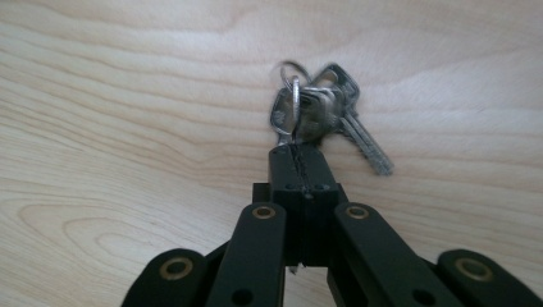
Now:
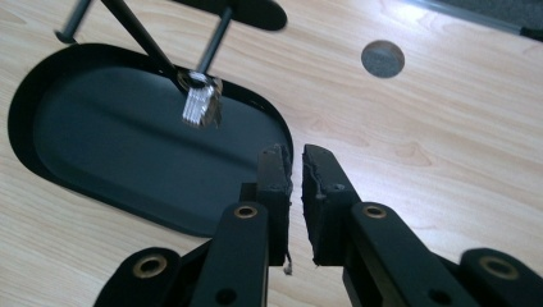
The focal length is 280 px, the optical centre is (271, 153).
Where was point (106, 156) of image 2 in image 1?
out of view
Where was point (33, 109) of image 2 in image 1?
out of view
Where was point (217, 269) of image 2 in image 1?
on the gripper
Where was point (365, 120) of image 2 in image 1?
out of view
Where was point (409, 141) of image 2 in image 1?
out of view
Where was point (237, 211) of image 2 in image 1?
on the gripper
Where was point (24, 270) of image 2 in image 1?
out of view
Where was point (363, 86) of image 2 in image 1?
out of view
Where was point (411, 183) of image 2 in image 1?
out of view
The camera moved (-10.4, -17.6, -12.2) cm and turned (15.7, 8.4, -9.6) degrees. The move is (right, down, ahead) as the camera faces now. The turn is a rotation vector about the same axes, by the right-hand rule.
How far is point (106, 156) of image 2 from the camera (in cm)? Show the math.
Match in image 1: out of view, so can't triangulate
Estimated depth ~ 29.8 cm
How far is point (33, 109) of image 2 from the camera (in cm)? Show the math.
Match in image 1: out of view, so can't triangulate
Estimated depth ~ 30.5 cm
